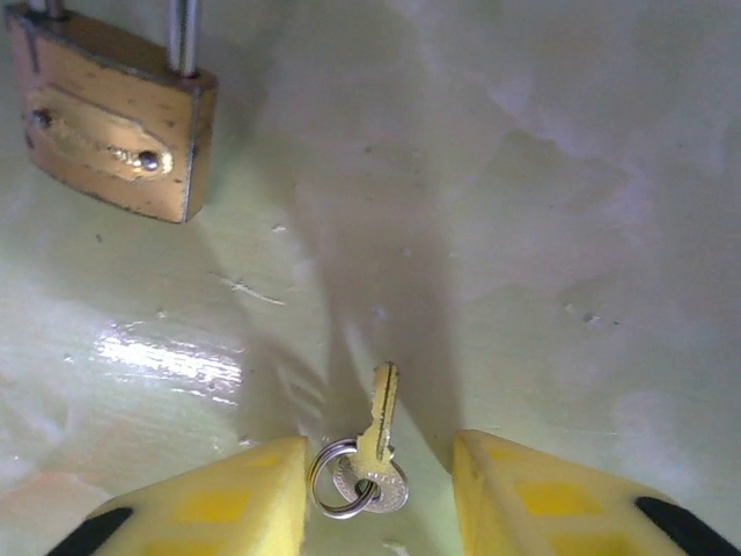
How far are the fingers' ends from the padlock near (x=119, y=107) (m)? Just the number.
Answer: 0.078
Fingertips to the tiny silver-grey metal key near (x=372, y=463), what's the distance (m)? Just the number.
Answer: 0.003
